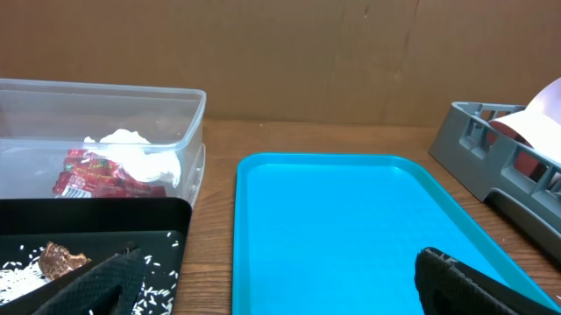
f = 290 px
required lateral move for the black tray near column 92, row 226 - Left.
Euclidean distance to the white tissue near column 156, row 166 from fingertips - 0.235 meters.
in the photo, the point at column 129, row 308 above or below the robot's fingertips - Below.
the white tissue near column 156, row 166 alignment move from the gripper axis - 0.128 meters to the left; 0.063 meters down.
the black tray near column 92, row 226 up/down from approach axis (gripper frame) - 0.126 meters down.
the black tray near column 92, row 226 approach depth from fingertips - 0.168 meters.
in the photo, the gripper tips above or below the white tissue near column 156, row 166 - Below.
